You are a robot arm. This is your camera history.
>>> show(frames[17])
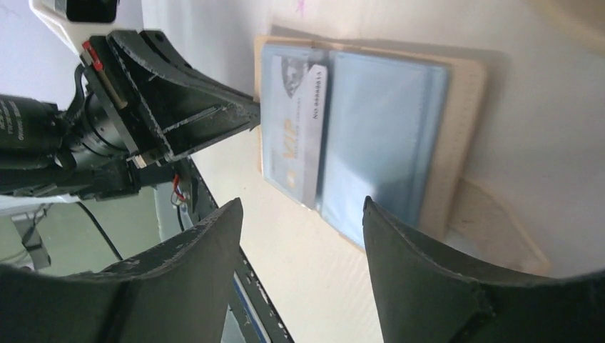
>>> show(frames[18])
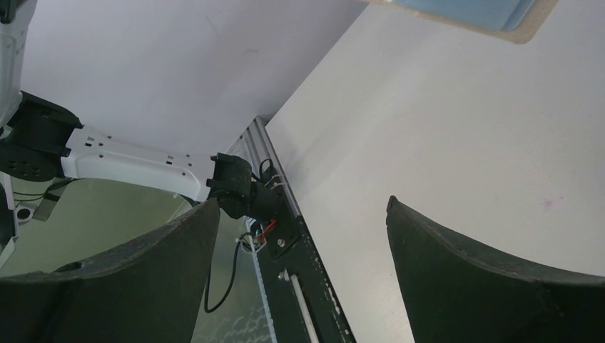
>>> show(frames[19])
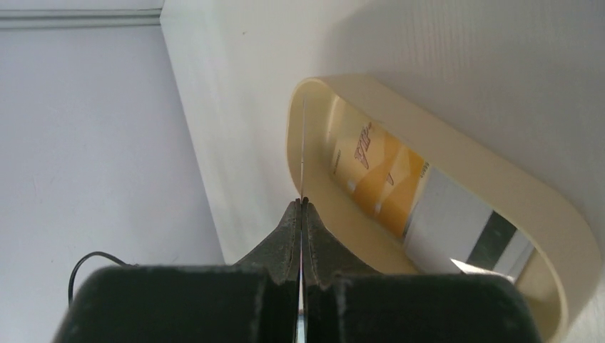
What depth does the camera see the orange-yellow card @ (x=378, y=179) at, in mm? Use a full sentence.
The orange-yellow card @ (x=378, y=179) has a depth from the camera of 212 millimetres.
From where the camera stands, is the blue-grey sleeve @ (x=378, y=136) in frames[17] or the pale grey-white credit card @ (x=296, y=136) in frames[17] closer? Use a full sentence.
The nearer to the camera, of the blue-grey sleeve @ (x=378, y=136) in frames[17] and the pale grey-white credit card @ (x=296, y=136) in frames[17], is the blue-grey sleeve.
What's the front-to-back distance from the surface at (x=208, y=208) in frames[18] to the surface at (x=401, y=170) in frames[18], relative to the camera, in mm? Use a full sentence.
Depth-wise, the surface at (x=401, y=170) in frames[18] exceeds the surface at (x=208, y=208) in frames[18] by 293 millimetres.
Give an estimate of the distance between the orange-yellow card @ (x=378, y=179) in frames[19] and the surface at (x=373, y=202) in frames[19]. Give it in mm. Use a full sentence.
The distance from the orange-yellow card @ (x=378, y=179) in frames[19] to the surface at (x=373, y=202) in frames[19] is 20 millimetres.
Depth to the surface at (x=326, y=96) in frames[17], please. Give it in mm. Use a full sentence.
The z-distance from the camera to the surface at (x=326, y=96) in frames[17] is 161 millimetres.
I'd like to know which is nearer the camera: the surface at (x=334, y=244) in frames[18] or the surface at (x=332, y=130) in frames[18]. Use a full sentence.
Of the surface at (x=334, y=244) in frames[18] and the surface at (x=332, y=130) in frames[18], the lower depth value goes to the surface at (x=334, y=244) in frames[18].
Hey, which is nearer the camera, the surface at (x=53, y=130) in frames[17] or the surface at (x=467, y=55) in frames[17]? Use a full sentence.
Of the surface at (x=53, y=130) in frames[17] and the surface at (x=467, y=55) in frames[17], the shallower in depth is the surface at (x=467, y=55) in frames[17].
